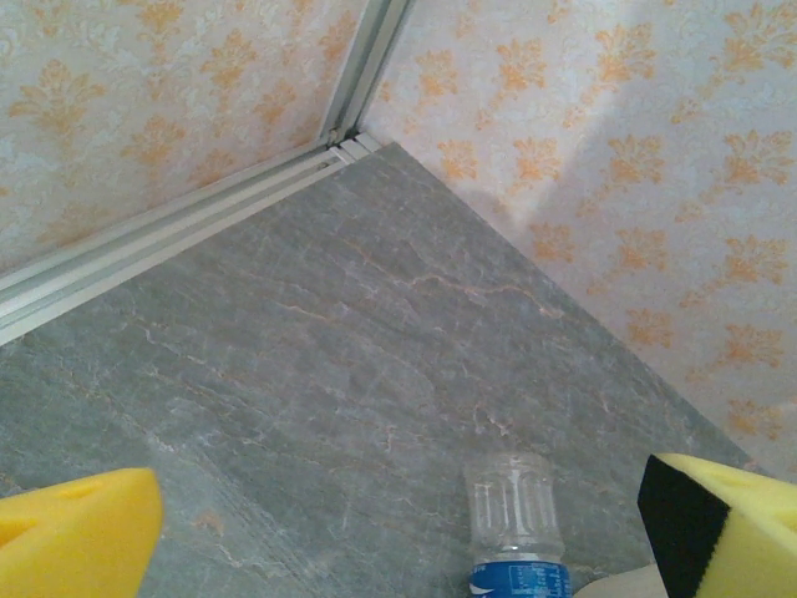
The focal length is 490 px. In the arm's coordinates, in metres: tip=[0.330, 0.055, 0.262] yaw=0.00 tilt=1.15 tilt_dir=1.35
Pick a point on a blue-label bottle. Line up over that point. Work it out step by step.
Blue-label bottle: pixel (518, 530)
Where the gripper would land: below the picture
Error right in the picture ≈ 0.179 m
Error up in the picture ≈ 0.044 m
Picture right, in the arm's axes = (cos(yaw), sin(yaw)) = (cos(0.00), sin(0.00)) = (1.000, 0.000)
Picture up, in the arm's axes = (-sin(yaw), cos(yaw)) = (0.000, 1.000)
Move = error right × picture right + error up × picture up = 0.179 × (1.000, 0.000) + 0.044 × (0.000, 1.000) = (0.179, 0.044) m
Target = tip + move = (0.330, 0.055) + (0.179, 0.044) = (0.509, 0.099) m
Length of the move = √(0.179² + 0.044²) = 0.184 m
Lined up before the move (within 0.02 m)? 0.184 ≥ 0.02, so no
